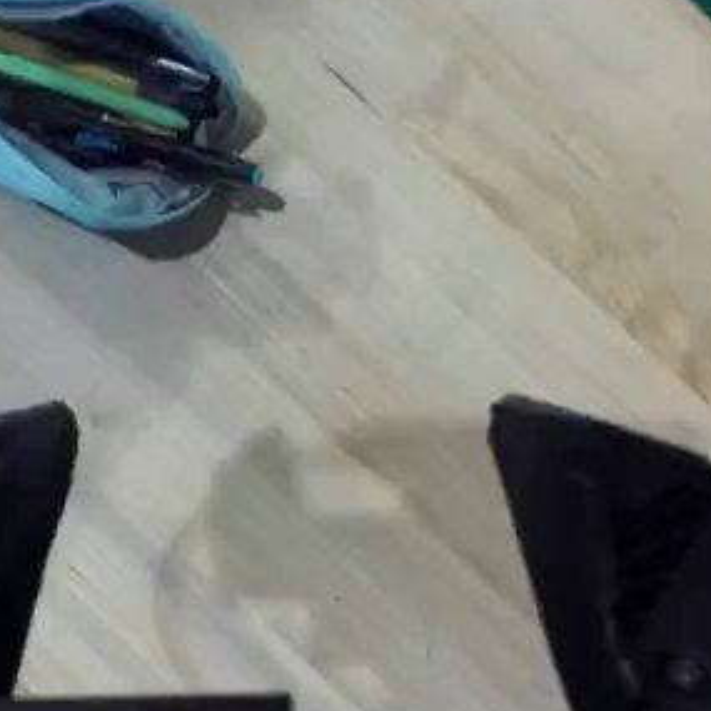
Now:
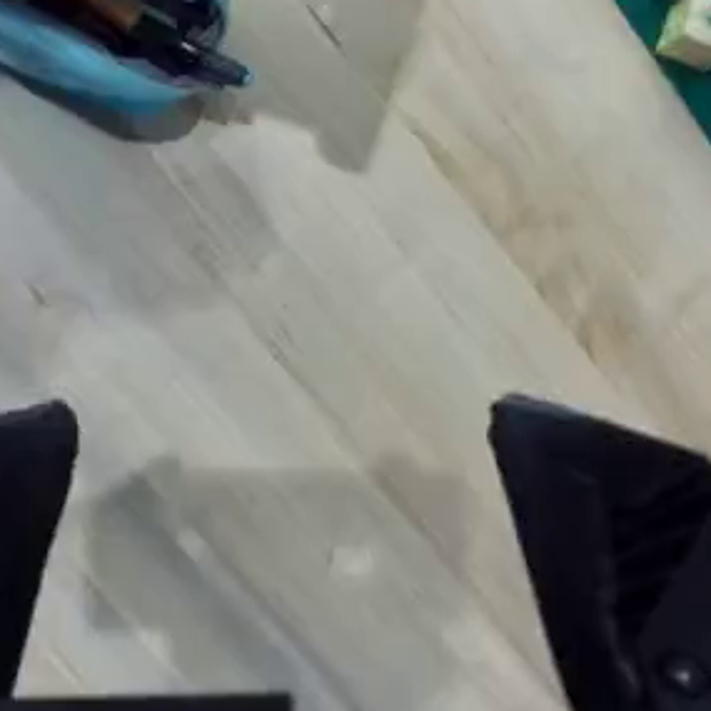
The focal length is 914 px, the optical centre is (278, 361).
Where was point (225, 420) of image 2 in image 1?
[297, 518]
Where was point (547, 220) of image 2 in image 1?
[628, 249]
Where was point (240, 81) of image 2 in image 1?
[250, 179]
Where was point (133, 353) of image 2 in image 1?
[193, 460]
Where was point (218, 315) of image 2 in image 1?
[275, 409]
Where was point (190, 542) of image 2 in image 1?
[278, 650]
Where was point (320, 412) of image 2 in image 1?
[398, 498]
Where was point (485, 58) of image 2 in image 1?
[530, 81]
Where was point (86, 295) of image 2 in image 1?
[138, 408]
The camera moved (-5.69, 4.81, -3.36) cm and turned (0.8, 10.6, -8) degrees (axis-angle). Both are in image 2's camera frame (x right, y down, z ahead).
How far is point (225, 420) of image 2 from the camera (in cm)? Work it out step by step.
Match in image 1: (297, 518)
Lens distortion: small
Corrected for the turn = (297, 518) rotated by (-0.8, -10.6, 8) degrees = (103, 523)
Shift in x = 103 - 225 = -122 px
Pixels from centre = 103 - 278 = -175 px
Depth = (focal length · move right - pixels from centre · move ahead) / shift = (914 · (-5.69) - (-175) · (-3.36)) / (-122) = (-5200.66 - 588) / (-122) = -5788.66 / (-122) = 47.4 cm
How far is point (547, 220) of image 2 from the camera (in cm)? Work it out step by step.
Match in image 1: (628, 249)
Lens distortion: small
Corrected for the turn = (628, 249) rotated by (-0.8, -10.6, 8) degrees = (456, 303)
Shift in x = 456 - 547 = -91 px
Pixels from centre = 456 - 278 = 178 px
Depth = (focal length · move right - pixels from centre · move ahead) / shift = (914 · (-5.69) - 178 · (-3.36)) / (-91) = (-5200.66 - (-598.08)) / (-91) = -4602.58 / (-91) = 50.6 cm
